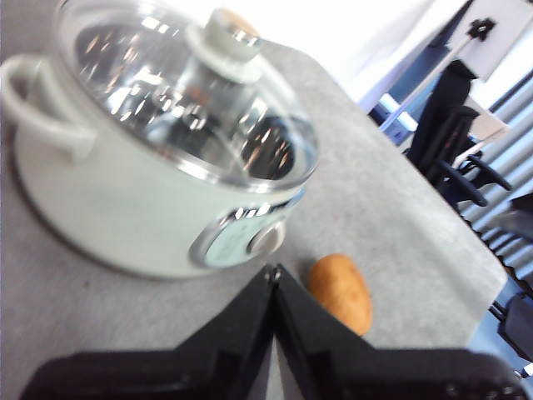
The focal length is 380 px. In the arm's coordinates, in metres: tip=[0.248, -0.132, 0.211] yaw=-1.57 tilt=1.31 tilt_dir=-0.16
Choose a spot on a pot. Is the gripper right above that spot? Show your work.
Pot: pixel (126, 209)
Spot straight below the gripper: below the image
Gap right in the image ≈ -0.054 m
Gap up in the image ≈ 0.129 m
Image right, in the arm's axes = (cos(yaw), sin(yaw)) = (cos(-1.57), sin(-1.57)) = (0.001, -1.000)
Image up, in the arm's axes = (-sin(yaw), cos(yaw)) = (1.000, 0.001)
Move = gap right · image right + gap up · image up = -0.054 · (0.001, -1.000) + 0.129 · (1.000, 0.001) = (0.129, 0.054) m
New position = tip + move = (0.248, -0.132) + (0.129, 0.054) = (0.377, -0.078) m
Distance to move = √(0.129² + 0.054²) = 0.140 m
Lined up (within 0.02 m)? 0.140 ≥ 0.02, so no
